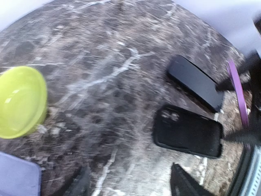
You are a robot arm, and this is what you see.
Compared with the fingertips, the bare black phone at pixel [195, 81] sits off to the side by 14 cm to the right.
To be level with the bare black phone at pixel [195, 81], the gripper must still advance 20 cm.
